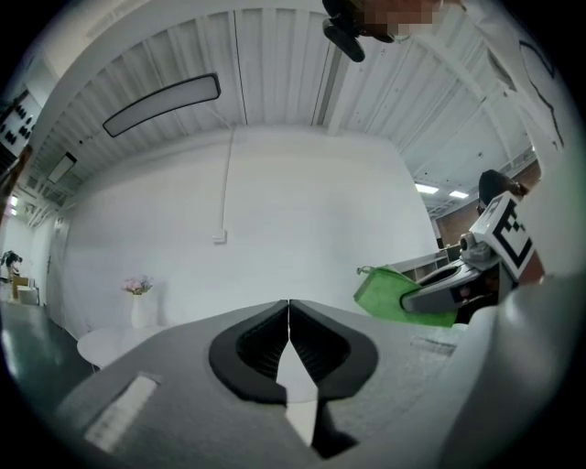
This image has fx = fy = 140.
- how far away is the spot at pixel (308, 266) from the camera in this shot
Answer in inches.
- 33.8 inches
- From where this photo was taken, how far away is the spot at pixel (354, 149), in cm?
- 129.7 centimeters
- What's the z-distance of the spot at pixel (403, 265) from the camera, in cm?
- 83.7 centimeters
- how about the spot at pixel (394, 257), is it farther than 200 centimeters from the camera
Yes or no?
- no
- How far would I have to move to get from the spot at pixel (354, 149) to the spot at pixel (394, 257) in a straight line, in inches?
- 45.9 inches
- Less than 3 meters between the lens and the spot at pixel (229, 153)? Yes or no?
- yes
